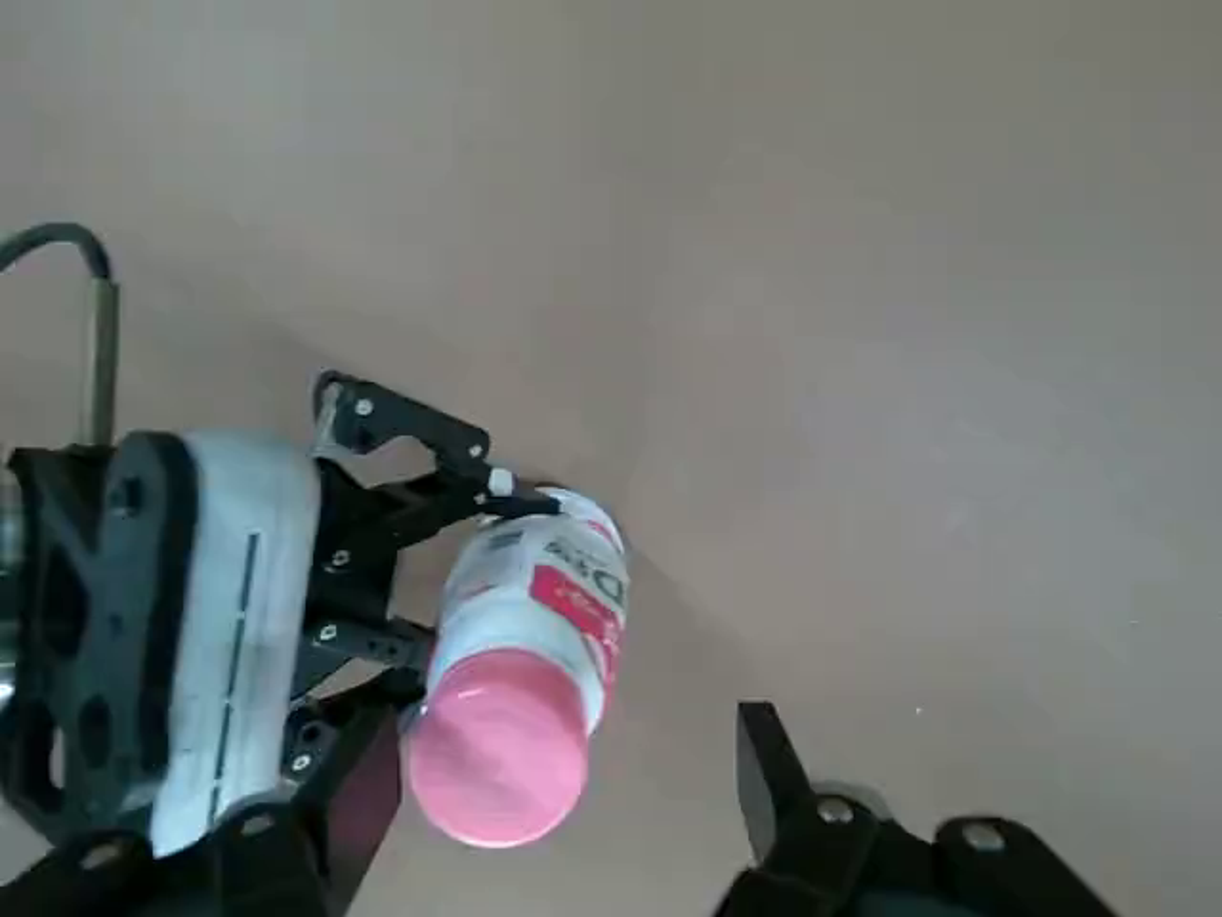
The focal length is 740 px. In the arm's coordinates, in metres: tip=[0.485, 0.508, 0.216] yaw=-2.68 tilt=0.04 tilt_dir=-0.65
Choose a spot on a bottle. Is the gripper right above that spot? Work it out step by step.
Bottle: pixel (520, 682)
Going straight down, the gripper lands at: (573, 720)
Offset right in the image ≈ -0.012 m
Offset up in the image ≈ 0.008 m
Image right, in the arm's axes = (cos(yaw), sin(yaw)) = (cos(-2.68), sin(-2.68)) = (-0.895, -0.445)
Image up, in the arm's axes = (-sin(yaw), cos(yaw)) = (0.445, -0.895)
Move = offset right × image right + offset up × image up = -0.012 × (-0.895, -0.445) + 0.008 × (0.445, -0.895) = (0.014, -0.002) m
Target = tip + move = (0.485, 0.508) + (0.014, -0.002) = (0.499, 0.506) m
Length of the move = √(0.014² + (-0.002)²) = 0.014 m
Lined up (within 0.02 m)? 0.014 < 0.02, so yes
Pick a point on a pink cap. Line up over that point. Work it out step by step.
Pink cap: pixel (499, 749)
Going straight down, the gripper lands at: (573, 720)
Offset right in the image ≈ -0.015 m
Offset up in the image ≈ -0.004 m
Image right, in the arm's axes = (cos(yaw), sin(yaw)) = (cos(-2.68), sin(-2.68)) = (-0.895, -0.445)
Image up, in the arm's axes = (-sin(yaw), cos(yaw)) = (0.445, -0.895)
Move = offset right × image right + offset up × image up = -0.015 × (-0.895, -0.445) + (-0.004) × (0.445, -0.895) = (0.012, 0.010) m
Target = tip + move = (0.485, 0.508) + (0.012, 0.010) = (0.497, 0.518) m
Length of the move = √(0.012² + 0.010²) = 0.016 m
Already lined up (within 0.02 m)? 0.016 < 0.02, so yes
